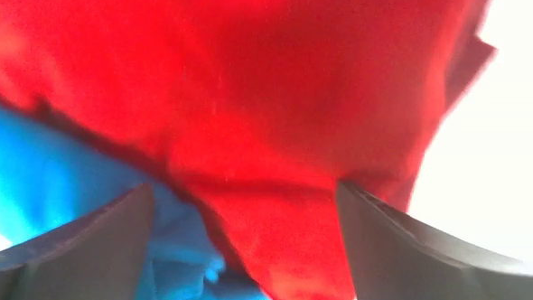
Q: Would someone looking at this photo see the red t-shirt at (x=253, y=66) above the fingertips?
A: yes
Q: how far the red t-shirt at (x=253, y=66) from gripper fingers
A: 50 mm
